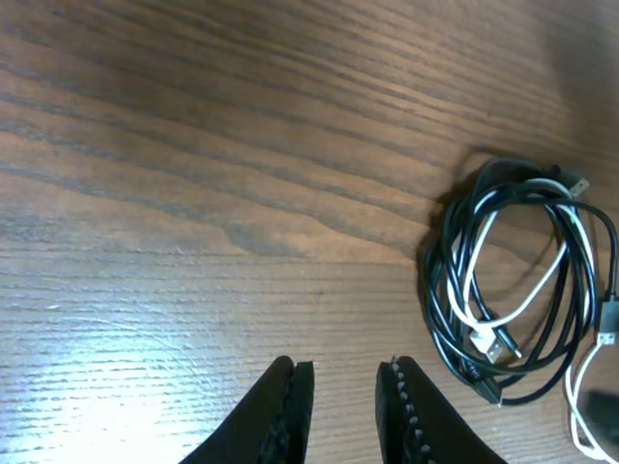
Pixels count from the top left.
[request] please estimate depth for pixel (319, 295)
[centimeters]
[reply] It's roughly 20.5 centimeters from the lens.
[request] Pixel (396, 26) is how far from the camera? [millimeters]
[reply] Depth: 204 millimeters.
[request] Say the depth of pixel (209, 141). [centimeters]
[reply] Somewhere near 17.9 centimeters.
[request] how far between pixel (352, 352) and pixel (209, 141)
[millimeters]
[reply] approx 125 millimeters
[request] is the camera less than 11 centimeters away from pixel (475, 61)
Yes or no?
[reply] No
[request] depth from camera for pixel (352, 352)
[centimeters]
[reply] The camera is 21.7 centimeters from pixel (352, 352).
